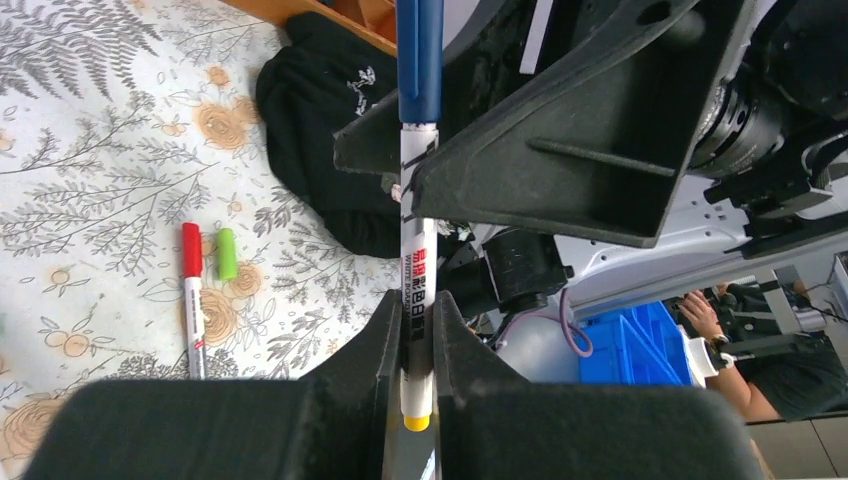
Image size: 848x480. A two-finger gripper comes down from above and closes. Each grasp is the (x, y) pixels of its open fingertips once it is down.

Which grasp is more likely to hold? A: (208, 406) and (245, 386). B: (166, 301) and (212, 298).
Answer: B

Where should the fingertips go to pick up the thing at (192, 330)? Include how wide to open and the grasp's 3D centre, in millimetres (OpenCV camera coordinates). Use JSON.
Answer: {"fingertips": [[165, 296], [212, 296]], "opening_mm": 31, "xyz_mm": [-166, 37, 301]}

